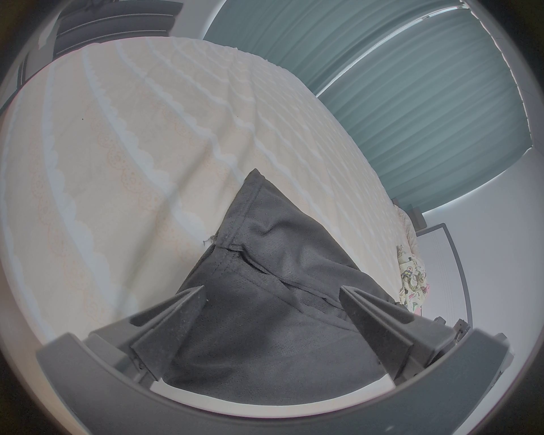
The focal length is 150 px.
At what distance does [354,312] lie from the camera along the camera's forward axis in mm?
70

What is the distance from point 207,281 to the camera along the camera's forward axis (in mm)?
101

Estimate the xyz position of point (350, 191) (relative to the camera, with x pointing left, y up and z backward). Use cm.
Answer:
(-22.5, 7.6, -38.7)

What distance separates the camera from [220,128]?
0.170 m

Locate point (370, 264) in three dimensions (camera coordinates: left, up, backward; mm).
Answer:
(-243, -116, -311)

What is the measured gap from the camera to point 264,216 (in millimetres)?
147

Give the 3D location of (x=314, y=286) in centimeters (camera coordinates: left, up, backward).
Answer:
(-4.9, -7.9, -15.4)

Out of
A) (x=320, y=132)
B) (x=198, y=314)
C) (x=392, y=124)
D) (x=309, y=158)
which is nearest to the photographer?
(x=198, y=314)

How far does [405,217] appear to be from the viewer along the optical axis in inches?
44.15

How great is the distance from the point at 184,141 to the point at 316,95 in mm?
1593

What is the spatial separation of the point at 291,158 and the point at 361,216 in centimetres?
27.4

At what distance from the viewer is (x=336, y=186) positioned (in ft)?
1.090

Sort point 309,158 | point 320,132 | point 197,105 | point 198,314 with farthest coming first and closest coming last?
1. point 320,132
2. point 309,158
3. point 197,105
4. point 198,314

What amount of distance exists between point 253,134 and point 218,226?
0.159 meters

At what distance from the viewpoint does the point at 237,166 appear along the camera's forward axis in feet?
0.542

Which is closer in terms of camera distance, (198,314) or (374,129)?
(198,314)

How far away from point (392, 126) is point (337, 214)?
1.579 metres

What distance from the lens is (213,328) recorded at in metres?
0.087

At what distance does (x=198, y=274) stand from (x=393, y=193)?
215.2 centimetres

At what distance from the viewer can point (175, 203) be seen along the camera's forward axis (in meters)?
0.110

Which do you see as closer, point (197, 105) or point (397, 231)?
point (197, 105)

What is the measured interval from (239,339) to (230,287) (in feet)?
0.140

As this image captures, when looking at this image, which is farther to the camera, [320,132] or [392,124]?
[392,124]
